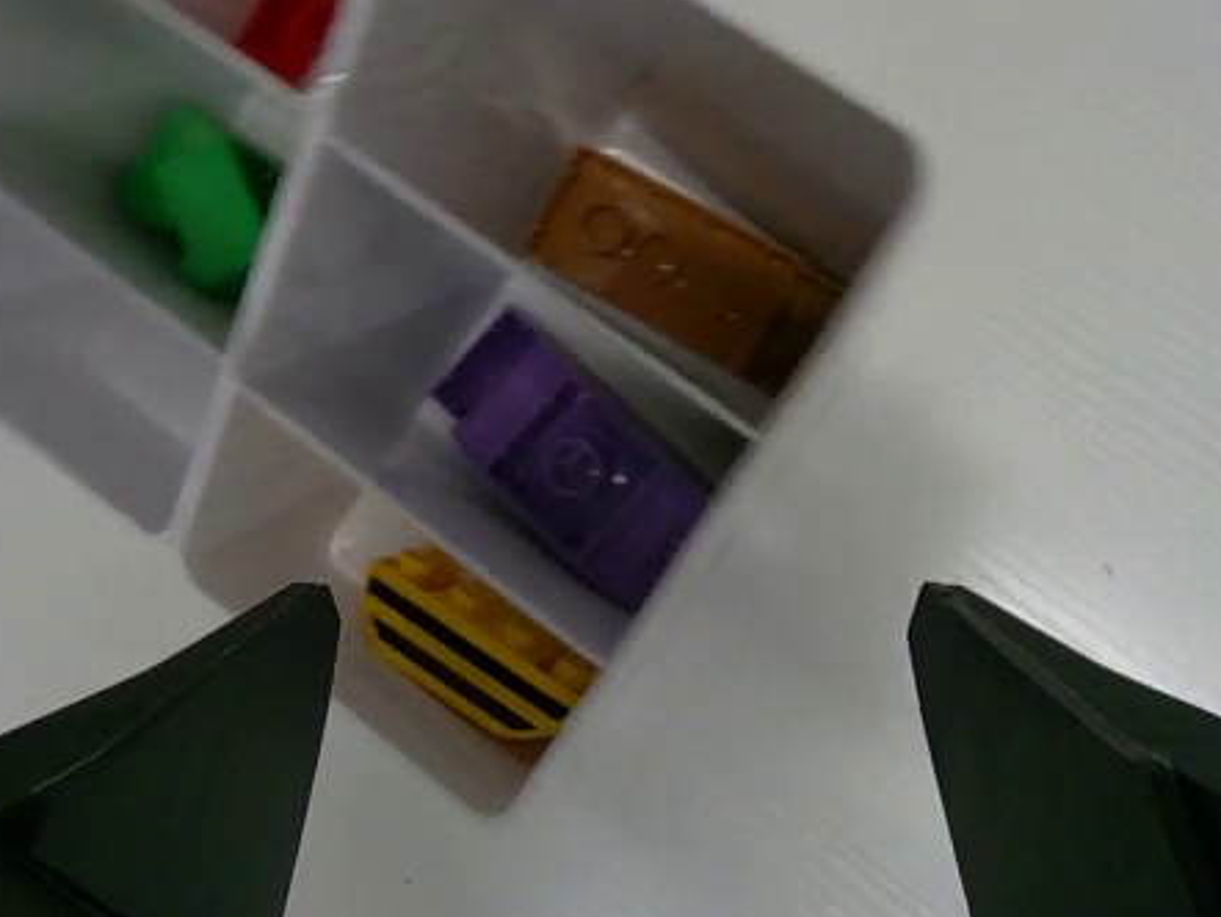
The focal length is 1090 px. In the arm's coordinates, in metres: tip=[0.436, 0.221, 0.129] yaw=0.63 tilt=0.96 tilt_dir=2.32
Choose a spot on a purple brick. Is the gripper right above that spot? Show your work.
Purple brick: pixel (611, 498)
Spot straight below the gripper: (663, 601)
Offset right in the image ≈ -0.018 m
Offset up in the image ≈ 0.021 m
Image right, in the arm's axes = (cos(yaw), sin(yaw)) = (cos(0.63), sin(0.63)) = (0.808, 0.589)
Image up, in the arm's axes = (-sin(yaw), cos(yaw)) = (-0.589, 0.808)
Move = offset right × image right + offset up × image up = -0.018 × (0.808, 0.589) + 0.021 × (-0.589, 0.808) = (-0.027, 0.006) m
Target = tip + move = (0.436, 0.221) + (-0.027, 0.006) = (0.409, 0.227) m
Distance to move = √((-0.027)² + 0.006²) = 0.028 m
Lined up (within 0.02 m)? 0.028 ≥ 0.02, so no
